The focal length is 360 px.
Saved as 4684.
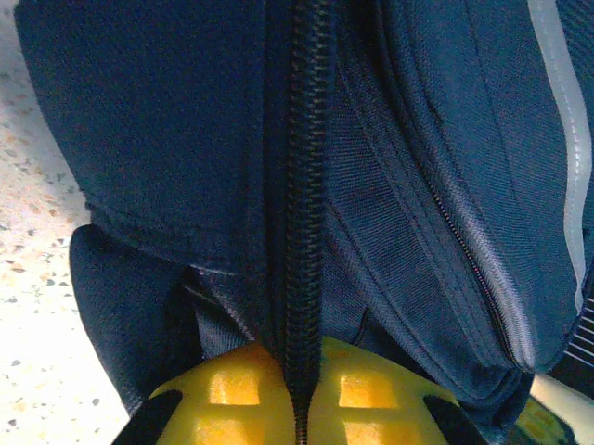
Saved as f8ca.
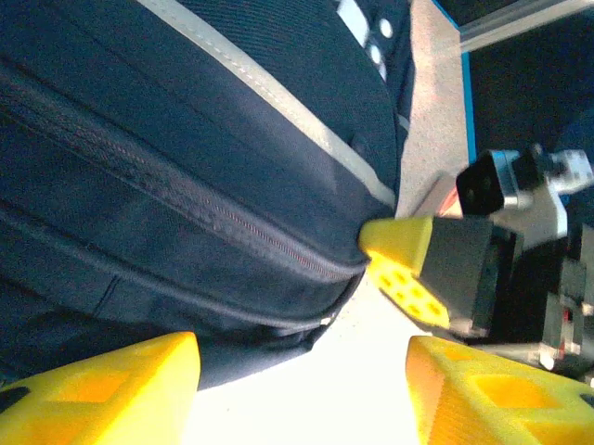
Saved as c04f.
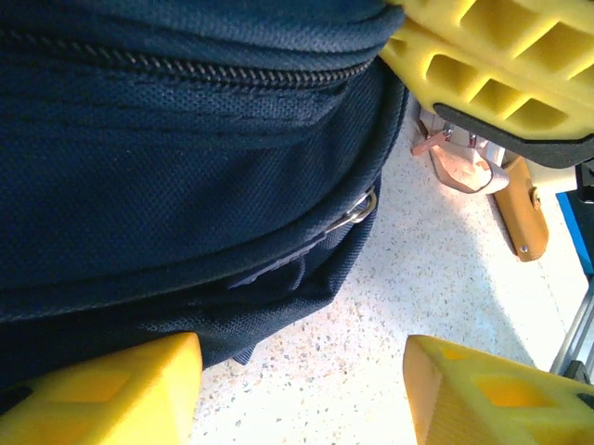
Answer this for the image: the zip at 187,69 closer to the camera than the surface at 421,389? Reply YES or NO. YES
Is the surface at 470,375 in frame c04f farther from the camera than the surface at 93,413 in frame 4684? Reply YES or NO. NO
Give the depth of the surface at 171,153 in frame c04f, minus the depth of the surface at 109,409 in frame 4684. -3.7 inches
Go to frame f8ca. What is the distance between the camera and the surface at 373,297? 15.8 inches
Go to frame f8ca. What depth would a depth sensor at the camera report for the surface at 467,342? 7.6 inches
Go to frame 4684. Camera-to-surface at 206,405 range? 2.4 inches
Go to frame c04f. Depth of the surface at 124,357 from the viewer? 3.0 inches
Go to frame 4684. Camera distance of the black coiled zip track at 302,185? 2.6 inches
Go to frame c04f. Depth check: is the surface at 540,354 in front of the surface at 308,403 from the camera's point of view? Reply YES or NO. NO
